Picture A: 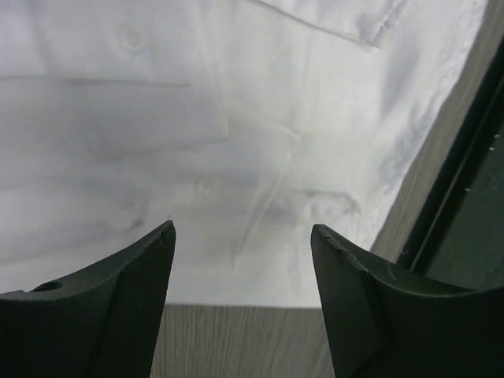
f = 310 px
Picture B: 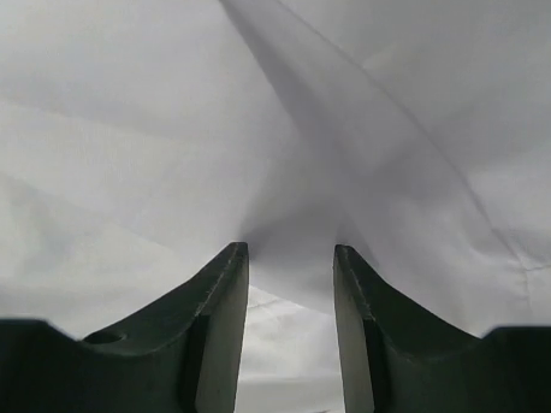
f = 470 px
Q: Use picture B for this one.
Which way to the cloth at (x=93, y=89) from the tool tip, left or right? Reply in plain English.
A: To center on the cloth at (x=93, y=89), the arm must translate left.
